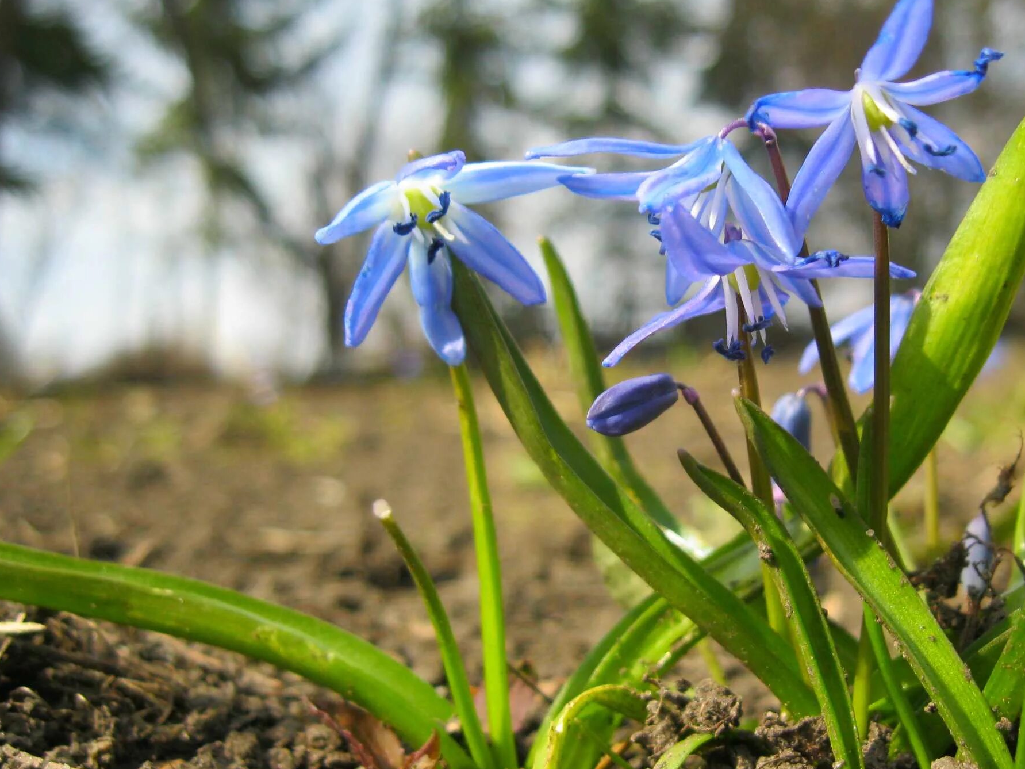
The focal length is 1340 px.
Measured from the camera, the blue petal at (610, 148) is 155 mm away.
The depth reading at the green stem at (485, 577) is 197 mm.
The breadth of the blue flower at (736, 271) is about 30 mm.
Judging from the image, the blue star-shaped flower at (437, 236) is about 36 mm long.
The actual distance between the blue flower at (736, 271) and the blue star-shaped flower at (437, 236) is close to 40 mm.
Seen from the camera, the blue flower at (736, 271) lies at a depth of 165 mm.
